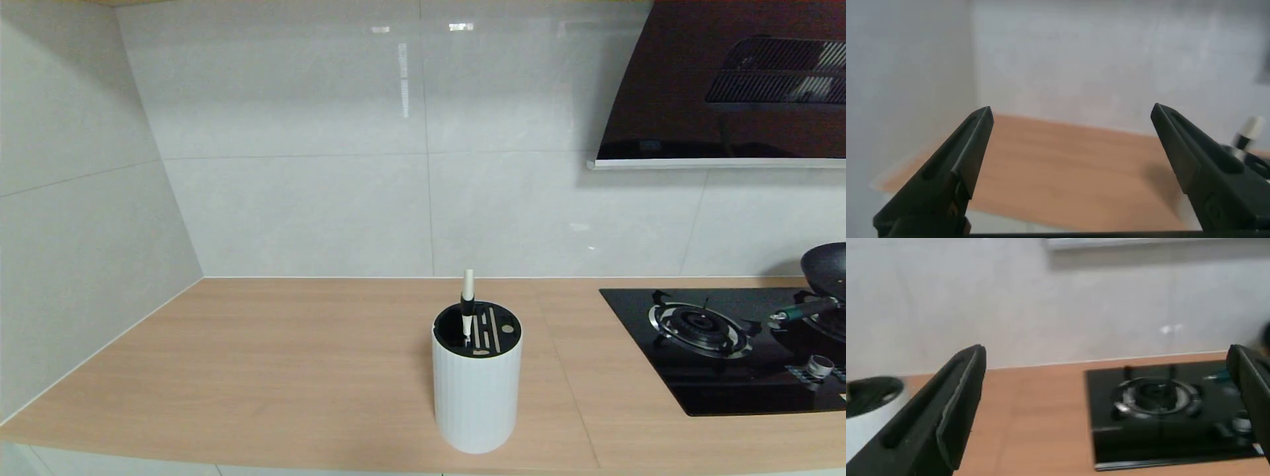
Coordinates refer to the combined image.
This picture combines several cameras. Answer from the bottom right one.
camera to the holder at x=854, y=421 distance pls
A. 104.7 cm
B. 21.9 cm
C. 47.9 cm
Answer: C. 47.9 cm
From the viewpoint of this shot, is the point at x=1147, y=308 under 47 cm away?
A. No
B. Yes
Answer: A. No
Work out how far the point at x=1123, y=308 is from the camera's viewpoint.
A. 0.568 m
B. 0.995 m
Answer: B. 0.995 m
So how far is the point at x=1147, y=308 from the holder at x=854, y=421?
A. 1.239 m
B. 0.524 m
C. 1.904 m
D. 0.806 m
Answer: D. 0.806 m
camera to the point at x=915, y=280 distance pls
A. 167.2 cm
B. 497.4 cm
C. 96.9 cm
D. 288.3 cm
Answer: C. 96.9 cm
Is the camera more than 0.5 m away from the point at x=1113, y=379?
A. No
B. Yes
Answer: B. Yes
